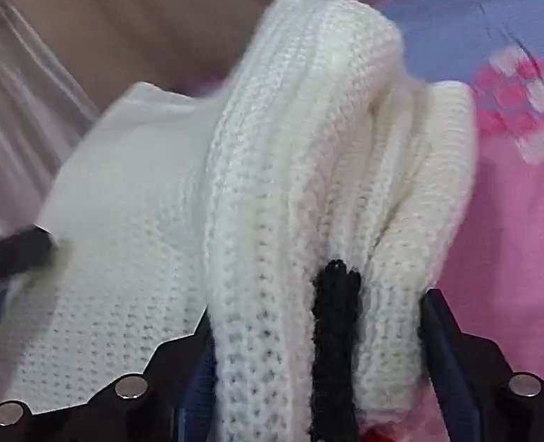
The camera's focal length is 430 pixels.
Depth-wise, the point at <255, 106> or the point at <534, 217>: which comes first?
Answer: The point at <255, 106>
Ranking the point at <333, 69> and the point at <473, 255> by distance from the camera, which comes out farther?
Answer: The point at <473, 255>
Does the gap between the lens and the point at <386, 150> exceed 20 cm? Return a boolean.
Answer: False
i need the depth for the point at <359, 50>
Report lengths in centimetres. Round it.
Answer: 12 cm
